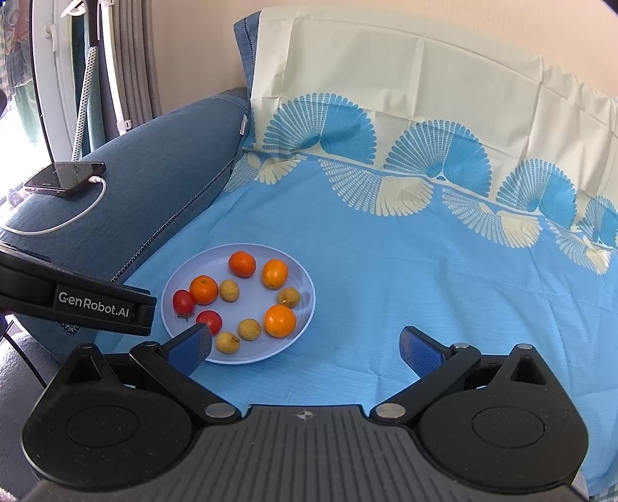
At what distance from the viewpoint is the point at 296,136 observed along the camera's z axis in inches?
23.07

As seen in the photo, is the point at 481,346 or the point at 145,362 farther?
the point at 481,346

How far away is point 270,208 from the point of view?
19.64 inches

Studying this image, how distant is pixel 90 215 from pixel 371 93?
1.847 ft

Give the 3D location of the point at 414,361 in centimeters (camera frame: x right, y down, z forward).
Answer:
(4.5, 4.3, 11.0)

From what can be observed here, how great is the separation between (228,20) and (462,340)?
961mm

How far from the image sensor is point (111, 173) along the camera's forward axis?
0.31 meters

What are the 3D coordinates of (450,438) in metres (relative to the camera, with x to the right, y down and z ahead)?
(0.028, 0.035, 0.044)

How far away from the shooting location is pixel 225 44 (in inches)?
26.41

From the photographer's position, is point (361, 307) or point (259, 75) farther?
point (259, 75)

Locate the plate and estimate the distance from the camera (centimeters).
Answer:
(305, 309), 32.9 centimeters

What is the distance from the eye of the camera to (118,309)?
0.12 meters

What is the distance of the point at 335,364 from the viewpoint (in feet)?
0.98

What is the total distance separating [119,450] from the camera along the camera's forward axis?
0.04 meters

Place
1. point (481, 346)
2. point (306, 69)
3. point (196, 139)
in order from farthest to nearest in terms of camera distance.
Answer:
1. point (306, 69)
2. point (196, 139)
3. point (481, 346)

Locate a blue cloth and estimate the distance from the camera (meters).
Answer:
[386, 290], 0.385 meters

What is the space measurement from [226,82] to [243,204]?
541mm

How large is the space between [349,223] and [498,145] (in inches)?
16.50

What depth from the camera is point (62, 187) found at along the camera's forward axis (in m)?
0.25
